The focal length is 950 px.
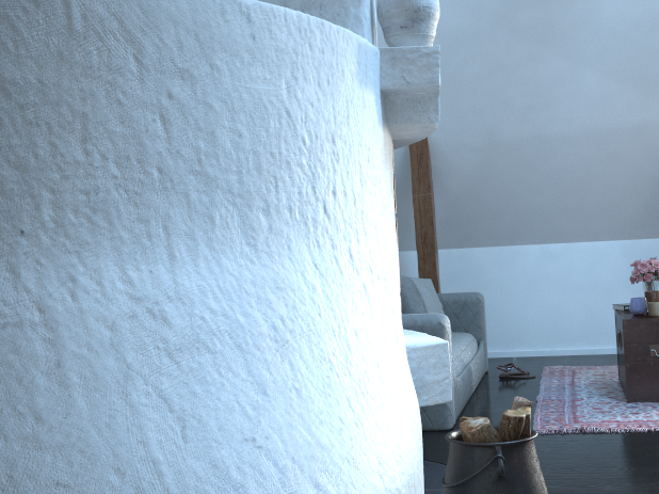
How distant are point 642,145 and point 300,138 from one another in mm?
5424

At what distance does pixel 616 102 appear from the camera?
22.8 feet

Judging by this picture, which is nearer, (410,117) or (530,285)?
(410,117)

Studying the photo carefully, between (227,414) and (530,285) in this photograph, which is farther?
(530,285)

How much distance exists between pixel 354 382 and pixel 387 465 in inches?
8.3

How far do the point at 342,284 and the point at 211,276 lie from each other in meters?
0.44

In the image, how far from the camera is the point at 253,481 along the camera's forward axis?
1.84 m

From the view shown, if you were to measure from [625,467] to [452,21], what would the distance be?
12.5 feet

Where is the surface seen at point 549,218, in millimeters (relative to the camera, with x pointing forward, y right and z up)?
(7782, 1838, 239)

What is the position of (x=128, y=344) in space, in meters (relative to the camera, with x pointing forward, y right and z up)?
(1.92, -0.40, -0.19)

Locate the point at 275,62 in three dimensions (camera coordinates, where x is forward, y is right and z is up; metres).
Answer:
(2.33, -0.13, 0.46)

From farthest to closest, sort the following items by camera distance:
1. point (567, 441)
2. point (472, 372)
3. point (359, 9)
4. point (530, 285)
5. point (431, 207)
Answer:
point (530, 285) > point (431, 207) > point (472, 372) > point (567, 441) > point (359, 9)

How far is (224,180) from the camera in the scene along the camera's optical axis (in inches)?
86.6

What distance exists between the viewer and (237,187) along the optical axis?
7.30 ft

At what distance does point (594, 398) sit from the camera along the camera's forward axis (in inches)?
223

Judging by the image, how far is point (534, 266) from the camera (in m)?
8.00

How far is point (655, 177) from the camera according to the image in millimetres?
7349

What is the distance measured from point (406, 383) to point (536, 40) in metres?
4.59

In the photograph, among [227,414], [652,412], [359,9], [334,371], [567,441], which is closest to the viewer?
[227,414]

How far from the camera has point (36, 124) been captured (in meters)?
1.97

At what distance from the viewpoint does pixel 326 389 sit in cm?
217

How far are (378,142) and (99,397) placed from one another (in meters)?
1.30

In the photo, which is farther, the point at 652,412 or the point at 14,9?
the point at 652,412
